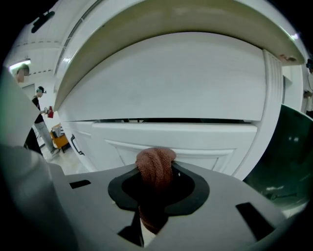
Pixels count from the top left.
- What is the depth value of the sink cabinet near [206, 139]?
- Approximately 7.9 cm.
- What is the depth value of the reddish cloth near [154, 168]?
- Approximately 7.6 cm.
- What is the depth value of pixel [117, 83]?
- Approximately 8.0 cm.
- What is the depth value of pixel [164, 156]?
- Approximately 8.6 cm.
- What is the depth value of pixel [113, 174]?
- Approximately 5.8 cm.
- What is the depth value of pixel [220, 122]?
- Approximately 7.2 cm.
